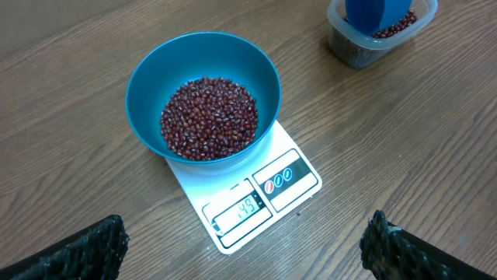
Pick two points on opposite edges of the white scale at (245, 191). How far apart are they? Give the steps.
True size ≈ 15.0 cm
Edge pixels: (195, 209), (298, 148)
Size in the image = √((298 - 195)² + (209 - 148)²) = 120 px
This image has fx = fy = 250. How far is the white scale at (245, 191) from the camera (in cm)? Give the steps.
Depth = focal length · true size / size in the image = 250 · 15.0 / 120 = 31.2 cm
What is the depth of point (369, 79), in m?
0.406
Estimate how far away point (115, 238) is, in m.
0.089
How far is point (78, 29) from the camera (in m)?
0.449
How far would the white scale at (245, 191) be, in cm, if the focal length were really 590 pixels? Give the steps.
Depth = focal length · true size / size in the image = 590 · 15.0 / 120 = 73.8 cm
